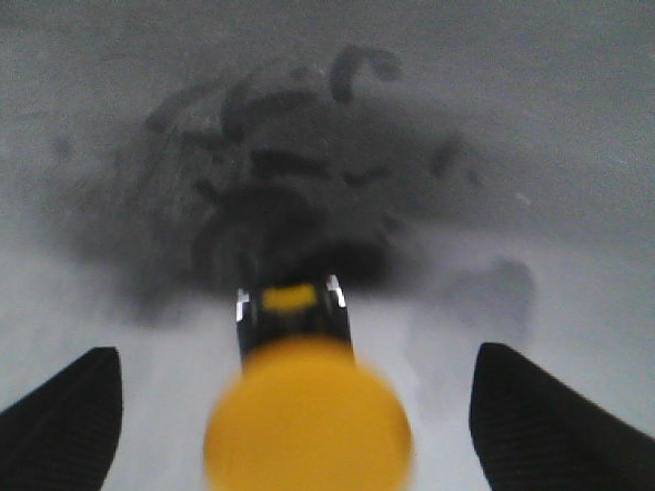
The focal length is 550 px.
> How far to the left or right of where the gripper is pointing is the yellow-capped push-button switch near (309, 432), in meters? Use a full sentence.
Measured sideways from the fingers, the position of the yellow-capped push-button switch near (309, 432) is 0.002 meters to the right.
